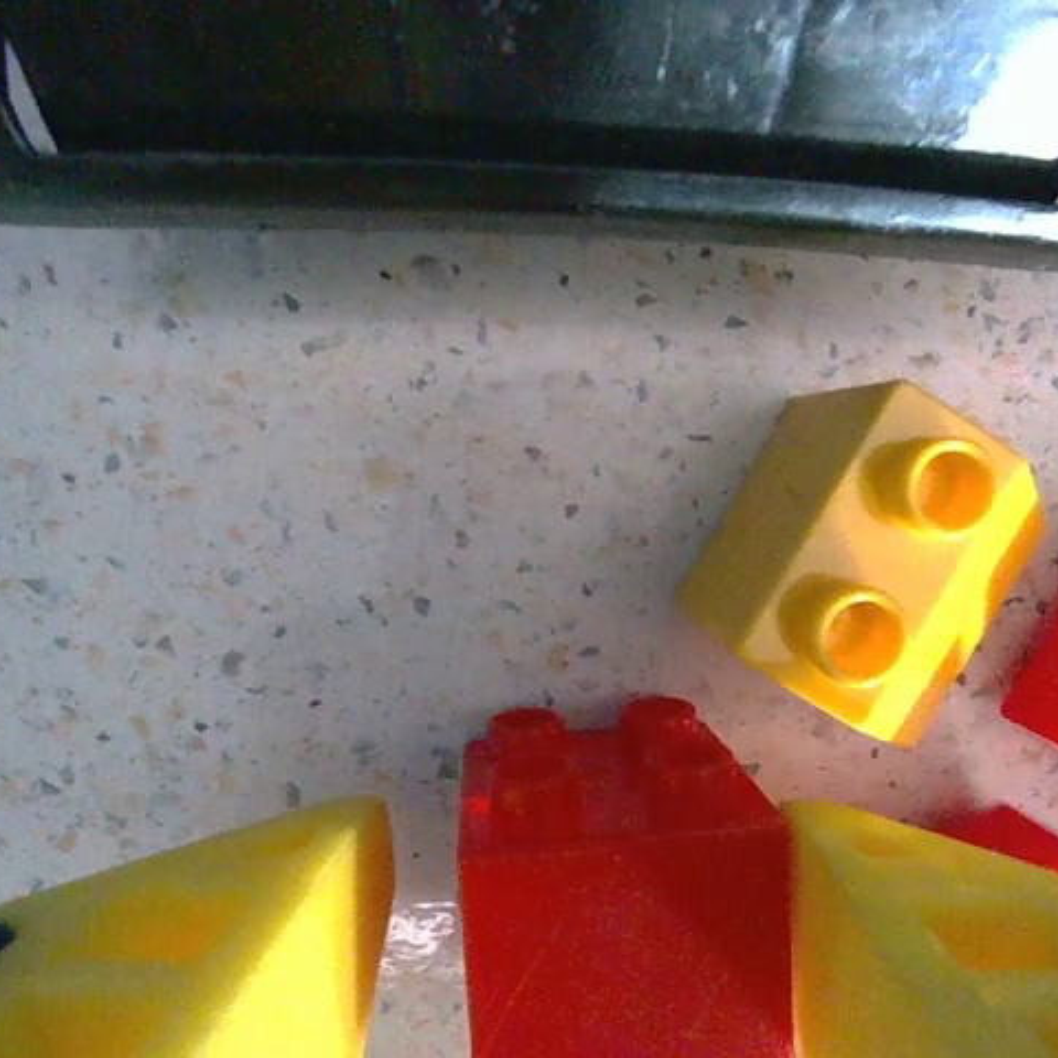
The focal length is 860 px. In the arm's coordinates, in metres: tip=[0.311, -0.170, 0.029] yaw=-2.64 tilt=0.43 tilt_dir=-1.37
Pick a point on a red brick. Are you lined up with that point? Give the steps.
Red brick: pixel (602, 770)
Going straight down, the gripper lands at: (580, 843)
Gap right in the picture ≈ 0.002 m
Gap up in the picture ≈ 0.007 m
Picture right, in the arm's axes = (cos(yaw), sin(yaw)) = (cos(-2.64), sin(-2.64)) = (-0.877, -0.481)
Picture up, in the arm's axes = (-sin(yaw), cos(yaw)) = (0.481, -0.877)
Move = gap right * picture right + gap up * picture up = 0.002 * (-0.877, -0.481) + 0.007 * (0.481, -0.877) = (0.002, -0.007) m
Goal = tip + move = (0.311, -0.170) + (0.002, -0.007) = (0.313, -0.177) m
Length of the move = sqrt(0.002^2 + (-0.007)^2) = 0.007 m
Lined up (within 0.02 m)? 0.007 < 0.02, so yes
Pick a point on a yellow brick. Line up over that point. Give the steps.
Yellow brick: pixel (867, 552)
Going straight down, the gripper lands at: (580, 843)
Gap right in the picture ≈ 0.025 m
Gap up in the picture ≈ 0.033 m
Picture right, in the arm's axes = (cos(yaw), sin(yaw)) = (cos(-2.64), sin(-2.64)) = (-0.877, -0.481)
Picture up, in the arm's axes = (-sin(yaw), cos(yaw)) = (0.481, -0.877)
Move = gap right * picture right + gap up * picture up = 0.025 * (-0.877, -0.481) + 0.033 * (0.481, -0.877) = (-0.006, -0.041) m
Goal = tip + move = (0.311, -0.170) + (-0.006, -0.041) = (0.305, -0.211) m
Length of the move = sqrt((-0.006)^2 + (-0.041)^2) = 0.041 m
Already lined up (within 0.02 m)? 0.041 >= 0.02, so no
